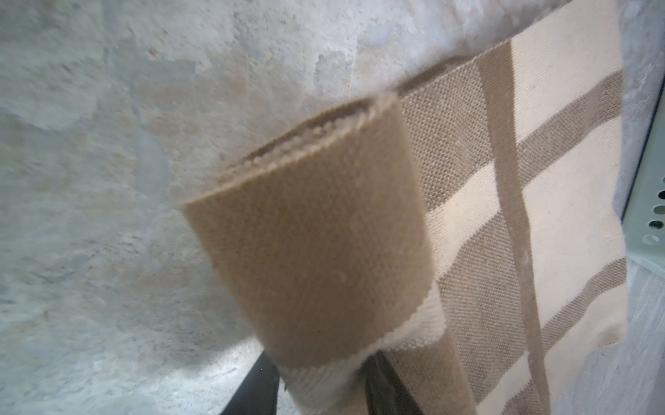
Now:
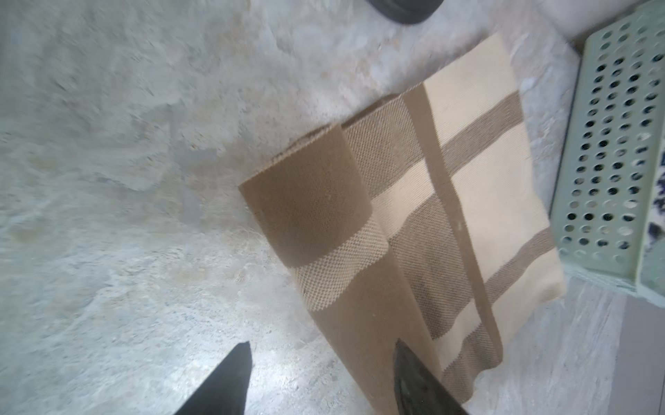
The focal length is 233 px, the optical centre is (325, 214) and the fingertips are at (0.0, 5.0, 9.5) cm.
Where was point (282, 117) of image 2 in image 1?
[308, 16]
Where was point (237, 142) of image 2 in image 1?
[231, 52]
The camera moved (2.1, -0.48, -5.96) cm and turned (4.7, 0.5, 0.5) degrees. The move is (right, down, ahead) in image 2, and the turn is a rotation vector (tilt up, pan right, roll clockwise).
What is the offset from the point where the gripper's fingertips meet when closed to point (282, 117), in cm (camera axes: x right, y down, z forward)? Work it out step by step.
In image 1: (308, 16)
Lens distortion: small
Without the rotation = (308, 16) rotated by (-4.7, -0.5, -0.5) degrees = (306, 47)
Parallax in y = 47 - 117 = -70 px
Pixels from centre = 47 - 214 = -167 px
Depth = (focal length * move down - pixels from centre * move ahead) / parallax = (233 * (-0.48) - (-167) * (-5.96)) / (-70) = (-111.84 - 995.32) / (-70) = -1107.16 / (-70) = 15.8 cm
Right of the camera ≈ -2.9 cm
Down from the camera ≈ -6.2 cm
From the fingertips = (right, down, depth) - fingertips = (-2.9, -6.2, 15.8) - (0.0, 5.0, 9.5) = (-2.9, -11.2, 6.3) cm
If I closed now, would that point be between the fingertips? no
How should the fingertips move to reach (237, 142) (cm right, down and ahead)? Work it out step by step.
In image 1: (231, 52)
Lens distortion: small
Without the rotation = (231, 52) rotated by (-4.7, -0.5, -0.5) degrees = (232, 79)
Parallax in y = 79 - 142 = -63 px
Pixels from centre = 79 - 214 = -135 px
Depth = (focal length * move down - pixels from centre * move ahead) / parallax = (233 * (-0.48) - (-135) * (-5.96)) / (-63) = (-111.84 - 804.6) / (-63) = -916.44 / (-63) = 14.5 cm
Right of the camera ≈ -5.6 cm
Down from the camera ≈ -4.3 cm
From the fingertips = (right, down, depth) - fingertips = (-5.6, -4.3, 14.5) - (0.0, 5.0, 9.5) = (-5.6, -9.3, 5.0) cm
If I closed now, would that point be between the fingertips? no
